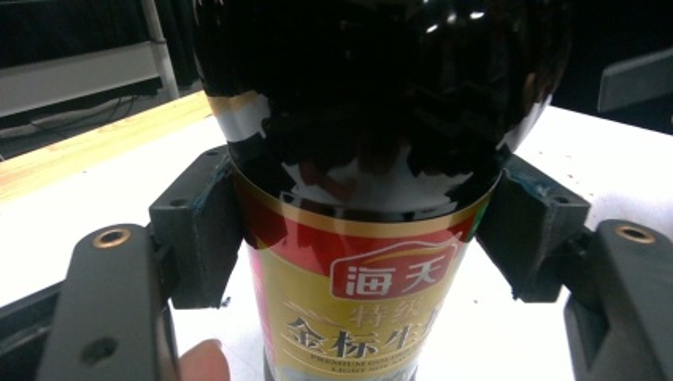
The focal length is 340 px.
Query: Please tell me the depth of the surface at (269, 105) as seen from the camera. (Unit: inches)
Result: 2.2
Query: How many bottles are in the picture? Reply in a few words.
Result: Just one bottle.
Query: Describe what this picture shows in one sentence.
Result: A dark bottle with a red and gold label with Chinese writing sits between two black gripper jaws above a white surface, with a fingertip visible near the bottom.
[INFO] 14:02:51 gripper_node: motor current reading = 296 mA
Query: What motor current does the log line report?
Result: The log line reports a motor current of 296 mA.
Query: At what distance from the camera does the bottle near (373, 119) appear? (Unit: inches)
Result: 2.1
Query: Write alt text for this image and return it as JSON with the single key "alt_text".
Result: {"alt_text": "Close-up of a dark bottle with a red and gold Chinese label between black gripper jaws"}
